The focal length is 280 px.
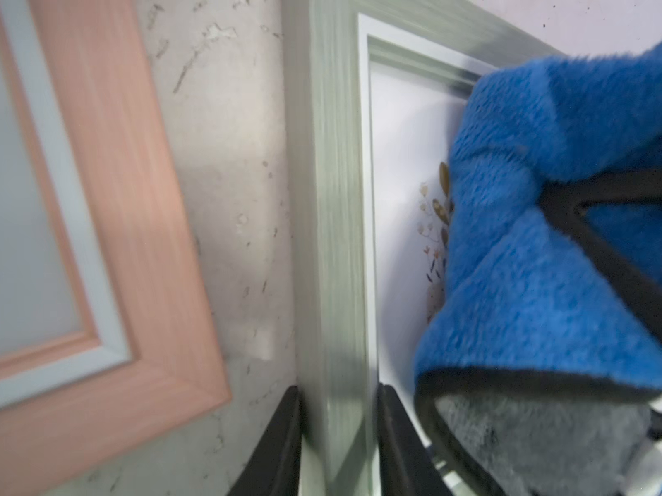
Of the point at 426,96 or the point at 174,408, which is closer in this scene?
the point at 174,408

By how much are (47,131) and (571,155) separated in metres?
0.15

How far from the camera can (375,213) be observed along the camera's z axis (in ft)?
0.35

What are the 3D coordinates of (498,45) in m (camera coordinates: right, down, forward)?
(0.076, -0.086, 0.121)

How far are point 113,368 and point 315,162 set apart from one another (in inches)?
3.01

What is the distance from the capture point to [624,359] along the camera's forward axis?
6.8 centimetres

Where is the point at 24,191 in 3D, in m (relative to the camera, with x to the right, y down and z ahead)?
(-0.067, -0.012, 0.064)

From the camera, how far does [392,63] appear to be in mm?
105

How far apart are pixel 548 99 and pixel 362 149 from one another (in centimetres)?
6.4

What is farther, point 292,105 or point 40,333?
point 292,105

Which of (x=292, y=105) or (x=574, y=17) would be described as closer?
(x=292, y=105)

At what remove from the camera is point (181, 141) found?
3.18 inches

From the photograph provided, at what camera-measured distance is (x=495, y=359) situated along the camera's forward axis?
0.250ft

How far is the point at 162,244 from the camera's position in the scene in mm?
78

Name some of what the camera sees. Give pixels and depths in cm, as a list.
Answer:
- cloth (552, 279): 8.0 cm

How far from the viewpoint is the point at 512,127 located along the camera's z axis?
96 millimetres

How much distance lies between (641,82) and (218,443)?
0.526 ft

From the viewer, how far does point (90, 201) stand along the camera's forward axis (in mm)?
69
